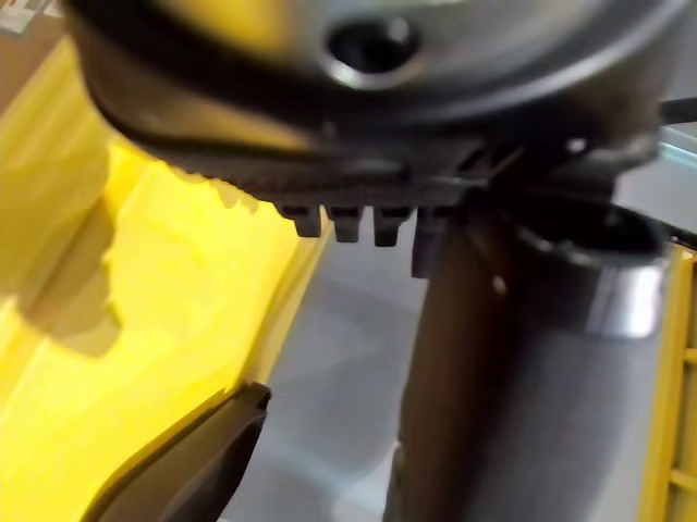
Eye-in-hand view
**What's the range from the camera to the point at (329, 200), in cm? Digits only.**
7.6

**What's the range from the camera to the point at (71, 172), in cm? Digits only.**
10.3

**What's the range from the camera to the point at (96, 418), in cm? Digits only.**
14.7

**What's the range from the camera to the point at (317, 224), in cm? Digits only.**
12.2

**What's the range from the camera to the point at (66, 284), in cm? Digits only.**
11.2

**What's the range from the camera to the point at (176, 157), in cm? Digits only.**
5.5

